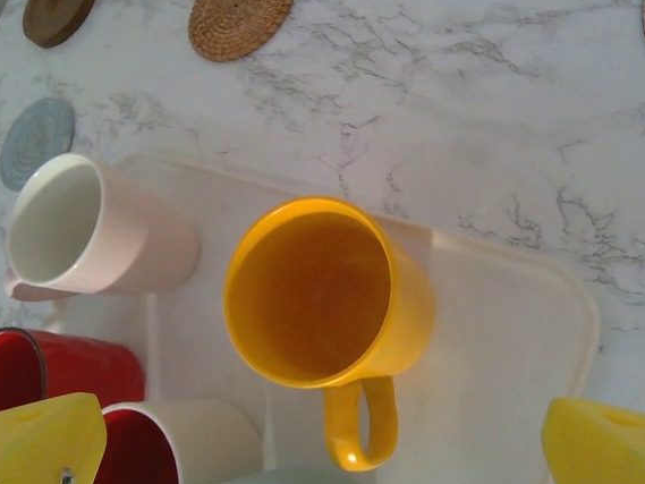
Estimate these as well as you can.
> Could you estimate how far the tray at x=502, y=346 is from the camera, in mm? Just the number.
239
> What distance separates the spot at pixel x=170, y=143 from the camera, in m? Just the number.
0.386
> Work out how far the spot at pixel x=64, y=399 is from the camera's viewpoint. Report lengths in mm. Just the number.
85
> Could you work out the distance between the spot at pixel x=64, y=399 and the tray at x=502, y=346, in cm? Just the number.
21.5
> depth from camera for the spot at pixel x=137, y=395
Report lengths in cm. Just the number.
31.6
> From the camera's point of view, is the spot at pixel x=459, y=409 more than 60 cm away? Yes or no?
No
